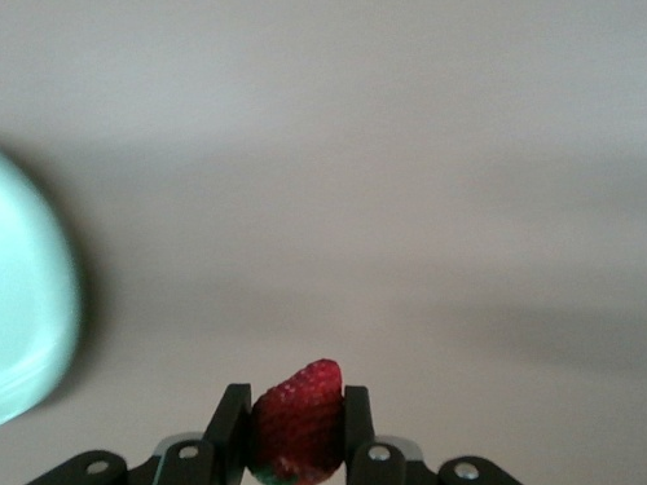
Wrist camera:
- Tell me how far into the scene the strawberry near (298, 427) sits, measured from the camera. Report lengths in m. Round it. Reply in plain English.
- The strawberry near (298, 427) lies at roughly 0.14 m from the camera.
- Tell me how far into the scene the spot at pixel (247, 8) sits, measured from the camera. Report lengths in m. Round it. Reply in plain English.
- The spot at pixel (247, 8) lies at roughly 0.27 m from the camera.
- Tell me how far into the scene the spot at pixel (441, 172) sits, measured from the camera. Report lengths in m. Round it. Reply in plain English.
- The spot at pixel (441, 172) lies at roughly 0.27 m from the camera.
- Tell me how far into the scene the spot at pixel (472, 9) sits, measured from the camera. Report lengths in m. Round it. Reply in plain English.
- The spot at pixel (472, 9) lies at roughly 0.25 m from the camera.
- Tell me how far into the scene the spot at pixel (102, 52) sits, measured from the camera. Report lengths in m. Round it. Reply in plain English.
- The spot at pixel (102, 52) lies at roughly 0.29 m from the camera.
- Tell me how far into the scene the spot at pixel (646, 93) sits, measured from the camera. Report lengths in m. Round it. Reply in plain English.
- The spot at pixel (646, 93) lies at roughly 0.24 m from the camera.
